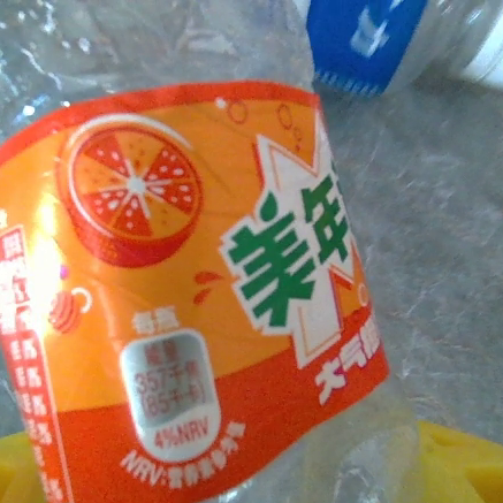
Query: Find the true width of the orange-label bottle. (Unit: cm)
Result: Just about 5 cm.
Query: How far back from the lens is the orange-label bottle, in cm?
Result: 6 cm or so.
